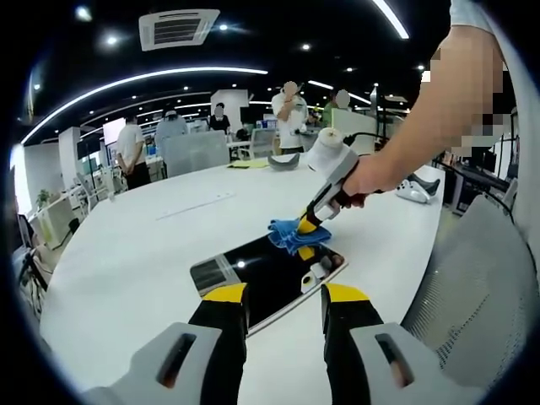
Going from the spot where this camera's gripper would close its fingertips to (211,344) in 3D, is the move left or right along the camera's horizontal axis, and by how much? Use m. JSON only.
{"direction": "left", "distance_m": 0.023}

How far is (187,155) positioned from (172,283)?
1.097 m

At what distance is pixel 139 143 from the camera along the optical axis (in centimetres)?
160.4

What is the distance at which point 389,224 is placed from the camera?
40.2 cm

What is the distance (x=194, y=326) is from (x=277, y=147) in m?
3.204

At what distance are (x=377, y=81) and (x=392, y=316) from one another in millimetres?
6166

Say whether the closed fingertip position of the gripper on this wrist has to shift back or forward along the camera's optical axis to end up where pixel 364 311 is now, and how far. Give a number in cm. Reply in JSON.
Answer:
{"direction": "back", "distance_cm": 5.5}

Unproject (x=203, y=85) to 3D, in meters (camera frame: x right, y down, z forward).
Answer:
(-2.510, -3.900, 4.397)

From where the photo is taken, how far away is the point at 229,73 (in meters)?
4.075

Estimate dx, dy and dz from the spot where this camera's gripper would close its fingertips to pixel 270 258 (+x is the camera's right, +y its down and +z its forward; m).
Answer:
(-0.017, 0.041, 0.184)

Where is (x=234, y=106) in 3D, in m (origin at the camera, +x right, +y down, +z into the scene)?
(-1.624, -3.416, 5.288)

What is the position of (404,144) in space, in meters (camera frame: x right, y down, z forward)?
(0.161, -0.081, 0.184)

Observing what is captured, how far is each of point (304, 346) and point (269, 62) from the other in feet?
17.372

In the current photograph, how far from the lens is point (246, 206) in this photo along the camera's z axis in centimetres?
52.8

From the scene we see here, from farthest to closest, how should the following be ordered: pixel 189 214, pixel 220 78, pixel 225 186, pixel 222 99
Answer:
pixel 222 99
pixel 220 78
pixel 225 186
pixel 189 214

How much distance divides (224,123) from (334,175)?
4.447 metres

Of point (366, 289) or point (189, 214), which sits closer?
point (366, 289)

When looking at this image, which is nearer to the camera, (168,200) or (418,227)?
(418,227)

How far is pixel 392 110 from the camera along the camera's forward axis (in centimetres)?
450.3

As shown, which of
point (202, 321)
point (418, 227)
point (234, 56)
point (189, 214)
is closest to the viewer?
point (202, 321)

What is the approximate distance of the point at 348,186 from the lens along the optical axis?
10.13 inches

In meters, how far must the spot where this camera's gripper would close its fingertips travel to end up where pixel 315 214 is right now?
0.194

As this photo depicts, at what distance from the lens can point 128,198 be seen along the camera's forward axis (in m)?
0.668

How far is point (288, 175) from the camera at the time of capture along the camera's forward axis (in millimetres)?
843

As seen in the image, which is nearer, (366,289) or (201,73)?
(366,289)

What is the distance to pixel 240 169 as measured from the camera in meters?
1.013

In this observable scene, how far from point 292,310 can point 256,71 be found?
5410mm
